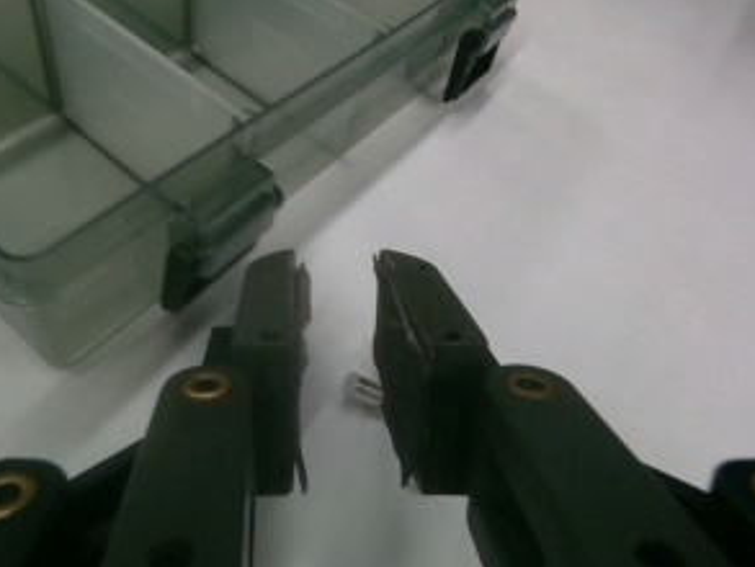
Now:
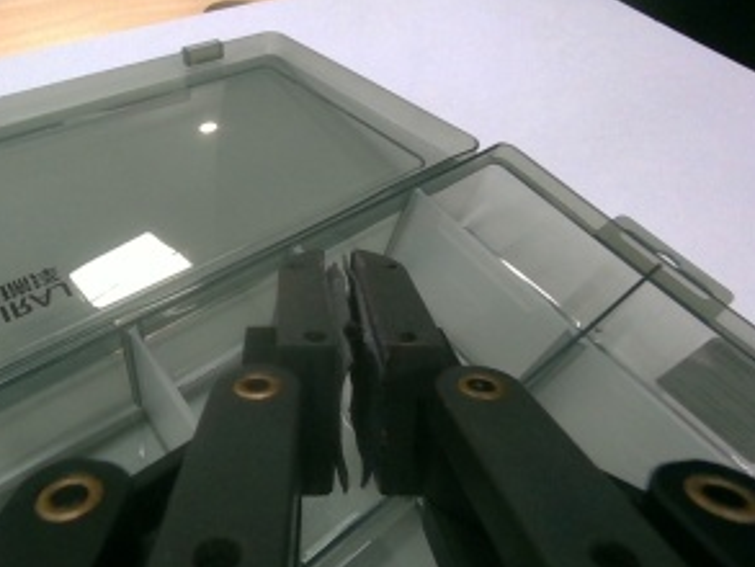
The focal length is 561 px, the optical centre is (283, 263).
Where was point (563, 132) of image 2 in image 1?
out of view
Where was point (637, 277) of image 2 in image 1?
out of view
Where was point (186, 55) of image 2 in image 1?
out of view
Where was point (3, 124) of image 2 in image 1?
out of view
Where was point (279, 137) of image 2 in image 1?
out of view
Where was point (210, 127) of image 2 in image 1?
out of view
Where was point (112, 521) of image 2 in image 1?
on the gripper
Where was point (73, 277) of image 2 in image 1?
out of view
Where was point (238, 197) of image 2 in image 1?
out of view
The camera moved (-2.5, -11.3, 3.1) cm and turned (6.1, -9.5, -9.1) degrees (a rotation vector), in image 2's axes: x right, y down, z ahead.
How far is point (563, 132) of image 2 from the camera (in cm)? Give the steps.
In image 1: out of view, so can't triangulate
Depth by eye ≈ 28.2 cm
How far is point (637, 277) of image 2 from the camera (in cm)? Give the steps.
In image 1: out of view, so can't triangulate
Depth by eye ≈ 17.7 cm
